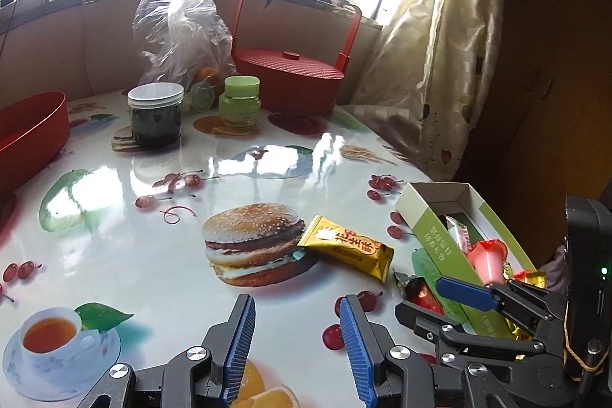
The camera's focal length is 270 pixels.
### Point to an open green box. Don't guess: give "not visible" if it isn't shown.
<448, 242>

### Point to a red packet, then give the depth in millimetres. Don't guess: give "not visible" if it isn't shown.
<420, 292>, 197 millimetres

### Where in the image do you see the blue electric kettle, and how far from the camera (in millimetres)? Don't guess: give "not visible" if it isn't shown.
not visible

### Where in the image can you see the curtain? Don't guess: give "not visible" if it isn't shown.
<440, 51>

